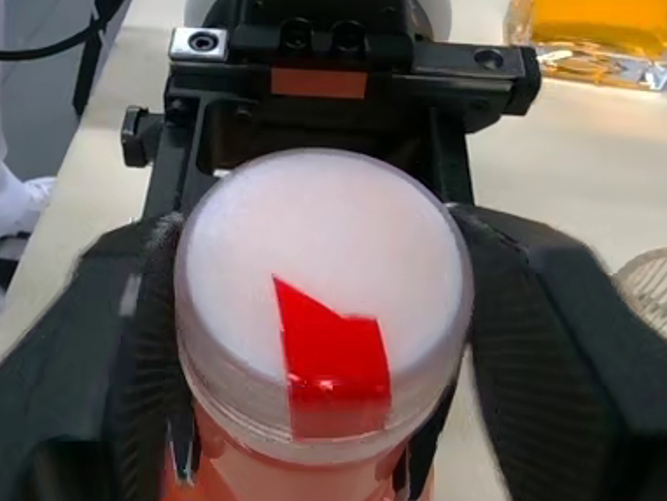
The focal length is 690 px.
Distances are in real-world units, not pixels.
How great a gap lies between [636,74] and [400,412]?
38.1 cm

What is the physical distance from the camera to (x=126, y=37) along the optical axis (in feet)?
1.234

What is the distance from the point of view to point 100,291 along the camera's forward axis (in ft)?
0.241

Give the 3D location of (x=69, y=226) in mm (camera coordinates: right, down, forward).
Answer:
(-121, -10, 302)

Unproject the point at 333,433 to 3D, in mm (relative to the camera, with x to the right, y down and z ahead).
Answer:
(0, 21, 82)

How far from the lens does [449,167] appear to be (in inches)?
5.11

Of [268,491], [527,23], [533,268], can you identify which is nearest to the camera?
[533,268]

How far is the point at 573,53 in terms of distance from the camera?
1.299 feet

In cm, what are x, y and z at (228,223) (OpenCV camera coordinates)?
(-1.3, -0.3, 8.7)

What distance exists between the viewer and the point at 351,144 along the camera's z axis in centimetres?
14.1

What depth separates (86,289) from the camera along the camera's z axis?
7.4cm

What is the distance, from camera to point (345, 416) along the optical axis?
0.079 metres

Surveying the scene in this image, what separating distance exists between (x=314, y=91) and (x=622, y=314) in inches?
3.03

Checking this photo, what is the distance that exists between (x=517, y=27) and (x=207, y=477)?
360 millimetres

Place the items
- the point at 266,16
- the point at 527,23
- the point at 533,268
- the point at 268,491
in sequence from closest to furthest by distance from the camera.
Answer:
the point at 533,268
the point at 268,491
the point at 266,16
the point at 527,23

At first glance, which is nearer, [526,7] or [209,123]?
[209,123]

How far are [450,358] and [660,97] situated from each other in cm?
38.9

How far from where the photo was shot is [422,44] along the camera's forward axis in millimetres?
134

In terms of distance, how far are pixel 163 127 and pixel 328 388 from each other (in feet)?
0.248

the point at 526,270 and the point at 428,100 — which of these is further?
the point at 428,100

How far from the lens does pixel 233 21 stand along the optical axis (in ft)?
0.422

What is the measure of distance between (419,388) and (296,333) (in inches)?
0.60
